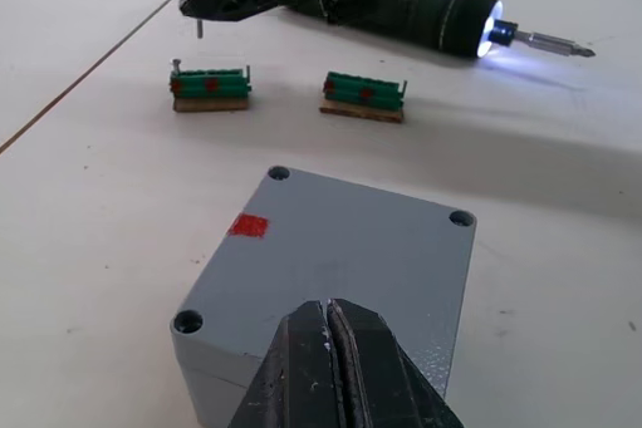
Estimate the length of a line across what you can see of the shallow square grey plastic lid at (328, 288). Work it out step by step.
Actual span ≈ 7.1 cm
Edges: (206, 266), (458, 313)
Apparent span = √((458 − 206)² + (313 − 266)²) = 256 px
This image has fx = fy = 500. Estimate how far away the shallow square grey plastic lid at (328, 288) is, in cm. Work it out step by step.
Depth = focal length × actual span / apparent span = 500 × 7.1 / 256 = 13.9 cm
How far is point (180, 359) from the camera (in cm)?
13.9
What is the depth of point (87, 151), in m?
0.271
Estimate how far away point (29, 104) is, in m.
0.301
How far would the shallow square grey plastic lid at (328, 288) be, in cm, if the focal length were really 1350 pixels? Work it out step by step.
Depth = focal length × actual span / apparent span = 1350 × 7.1 / 256 = 37.4 cm
